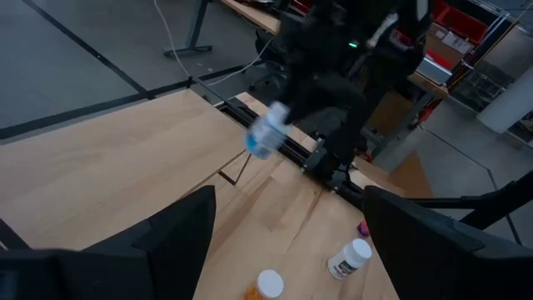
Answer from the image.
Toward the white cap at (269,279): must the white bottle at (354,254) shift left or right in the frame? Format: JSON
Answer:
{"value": "left"}
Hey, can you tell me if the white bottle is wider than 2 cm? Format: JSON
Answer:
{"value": true}
